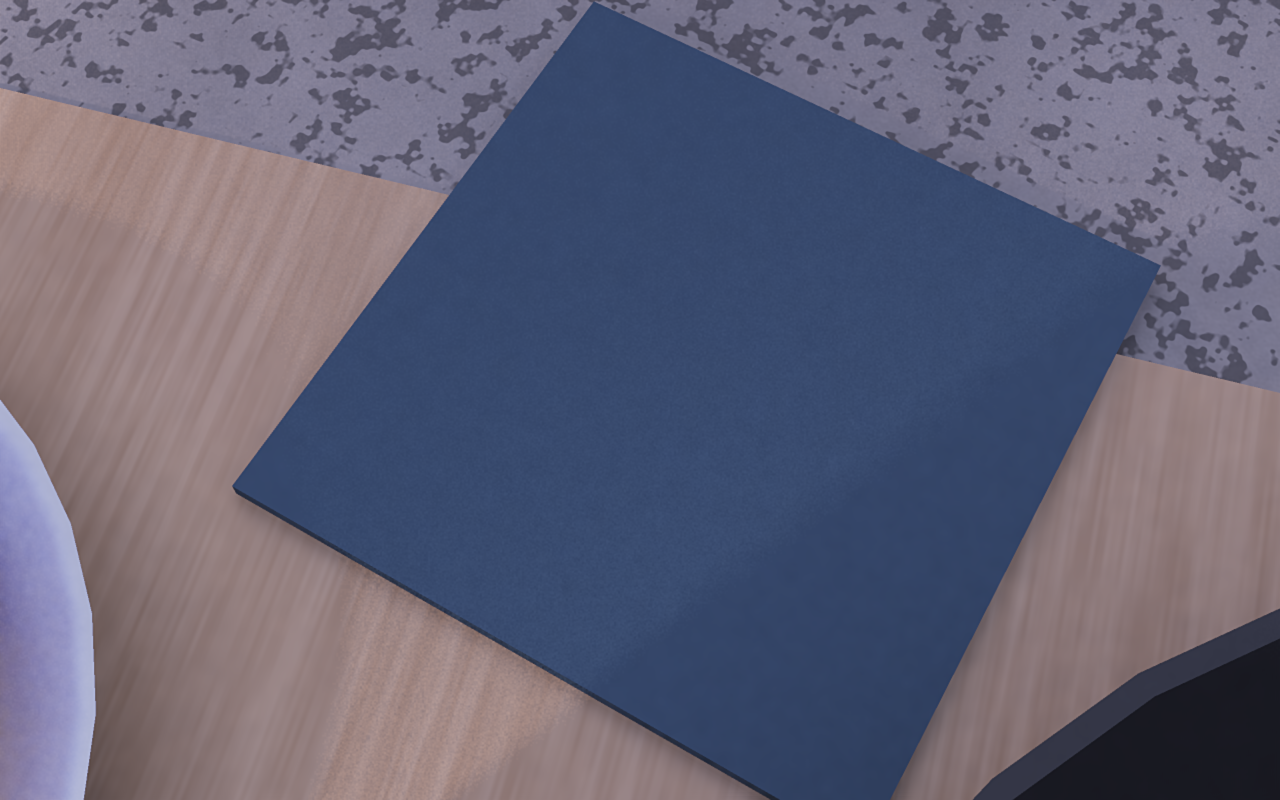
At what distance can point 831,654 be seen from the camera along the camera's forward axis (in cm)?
22.4

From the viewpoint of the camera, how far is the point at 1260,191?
0.861ft

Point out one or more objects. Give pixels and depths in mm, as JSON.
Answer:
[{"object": "tile", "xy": [710, 408], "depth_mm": 240}]

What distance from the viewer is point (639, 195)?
0.26 m

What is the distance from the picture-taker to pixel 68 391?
244mm

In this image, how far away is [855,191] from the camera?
0.26m

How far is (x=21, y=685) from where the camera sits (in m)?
0.21

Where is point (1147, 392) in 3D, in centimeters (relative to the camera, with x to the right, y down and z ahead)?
(7.7, -0.1, 24.5)

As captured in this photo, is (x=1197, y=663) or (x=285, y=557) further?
(x=285, y=557)

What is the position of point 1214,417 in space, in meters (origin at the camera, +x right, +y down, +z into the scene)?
(0.086, 0.003, 0.243)

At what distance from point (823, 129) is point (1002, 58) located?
3.6 cm

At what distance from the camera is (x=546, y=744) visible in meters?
0.22

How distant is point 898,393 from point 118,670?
0.390 ft

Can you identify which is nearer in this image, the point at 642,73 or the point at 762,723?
the point at 762,723

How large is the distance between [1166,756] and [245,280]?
0.15 m

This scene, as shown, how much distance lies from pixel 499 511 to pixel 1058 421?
84mm

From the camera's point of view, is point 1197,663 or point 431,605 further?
point 431,605

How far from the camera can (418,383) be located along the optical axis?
24.2 centimetres
